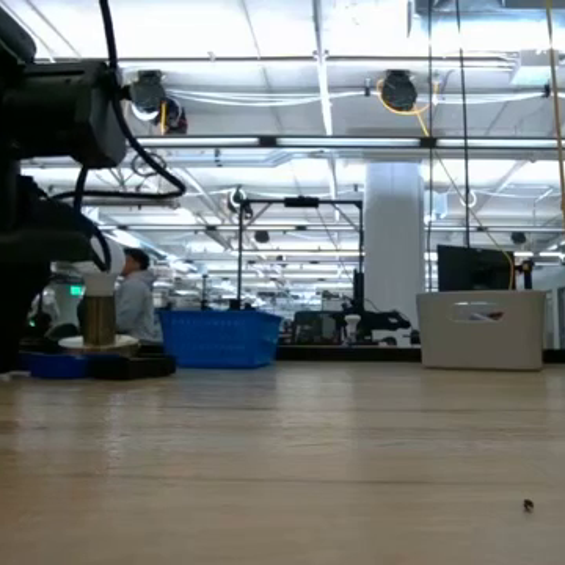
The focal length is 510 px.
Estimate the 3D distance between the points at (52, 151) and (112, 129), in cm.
4.4
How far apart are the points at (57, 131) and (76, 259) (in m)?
0.092
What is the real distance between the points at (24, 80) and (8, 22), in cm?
6.2
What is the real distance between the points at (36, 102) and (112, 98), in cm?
5.4
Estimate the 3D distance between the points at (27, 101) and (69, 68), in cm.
4.3
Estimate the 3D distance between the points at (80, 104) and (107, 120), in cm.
2.6
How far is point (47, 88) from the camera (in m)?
0.353
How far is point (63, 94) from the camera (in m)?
0.351
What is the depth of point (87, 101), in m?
0.350
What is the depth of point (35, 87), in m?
0.354
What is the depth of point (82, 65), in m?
0.373
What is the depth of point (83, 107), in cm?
35.0
